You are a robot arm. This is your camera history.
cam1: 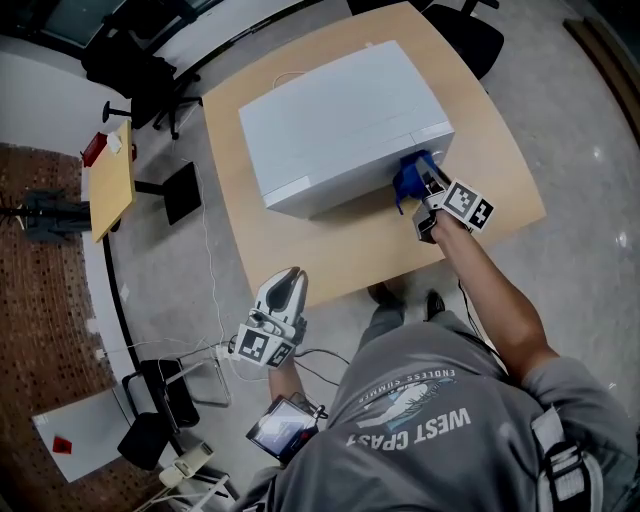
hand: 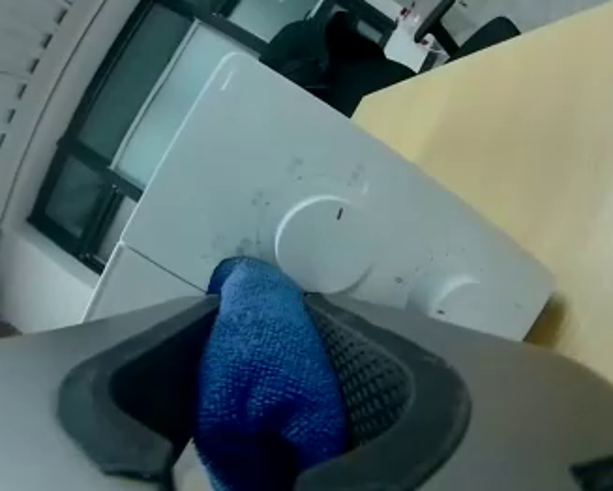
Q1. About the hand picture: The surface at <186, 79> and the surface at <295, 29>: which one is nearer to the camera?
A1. The surface at <295, 29>

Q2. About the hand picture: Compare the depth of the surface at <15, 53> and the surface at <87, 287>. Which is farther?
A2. The surface at <87, 287>

